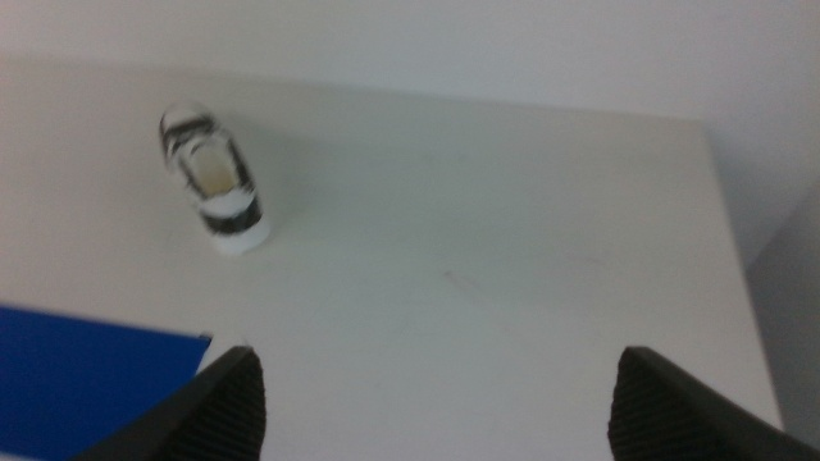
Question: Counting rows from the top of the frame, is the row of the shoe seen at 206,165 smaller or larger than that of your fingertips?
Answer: smaller

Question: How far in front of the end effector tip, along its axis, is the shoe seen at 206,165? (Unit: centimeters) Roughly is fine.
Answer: 31

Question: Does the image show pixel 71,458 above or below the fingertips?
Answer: below

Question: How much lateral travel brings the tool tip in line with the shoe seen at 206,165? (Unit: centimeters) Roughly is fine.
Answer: left: 15

